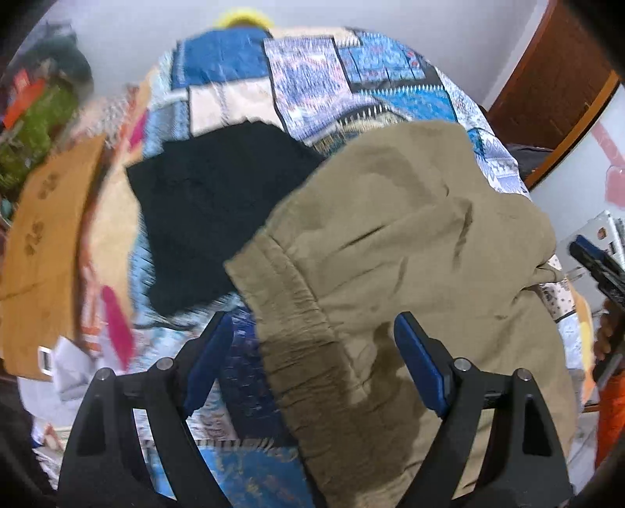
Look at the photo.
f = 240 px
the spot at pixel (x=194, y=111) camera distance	12.8 in
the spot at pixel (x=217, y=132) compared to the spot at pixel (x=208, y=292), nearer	the spot at pixel (x=208, y=292)
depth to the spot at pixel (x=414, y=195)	7.2 in
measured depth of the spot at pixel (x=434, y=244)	6.4 in
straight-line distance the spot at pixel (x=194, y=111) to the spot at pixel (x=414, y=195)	14.9 in
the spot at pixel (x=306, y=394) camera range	4.8 in
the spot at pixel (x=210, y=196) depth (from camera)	11.0 in
